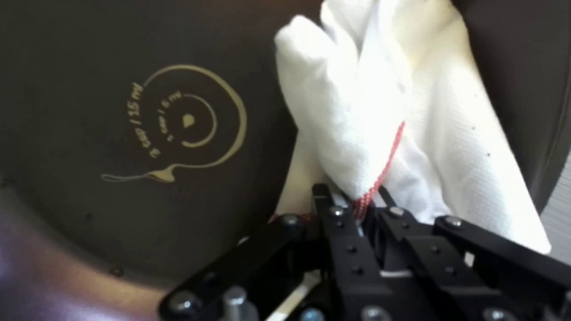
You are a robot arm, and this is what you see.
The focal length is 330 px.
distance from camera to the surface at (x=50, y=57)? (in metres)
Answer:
0.155 metres
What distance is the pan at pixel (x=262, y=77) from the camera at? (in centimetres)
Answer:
15.7 centimetres
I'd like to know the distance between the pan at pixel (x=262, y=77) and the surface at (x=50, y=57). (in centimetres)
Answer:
10.0 centimetres
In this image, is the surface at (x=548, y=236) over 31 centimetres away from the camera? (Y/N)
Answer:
N
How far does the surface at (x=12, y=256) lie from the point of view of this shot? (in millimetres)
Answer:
169 millimetres
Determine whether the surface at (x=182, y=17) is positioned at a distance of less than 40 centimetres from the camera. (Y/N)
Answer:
Y
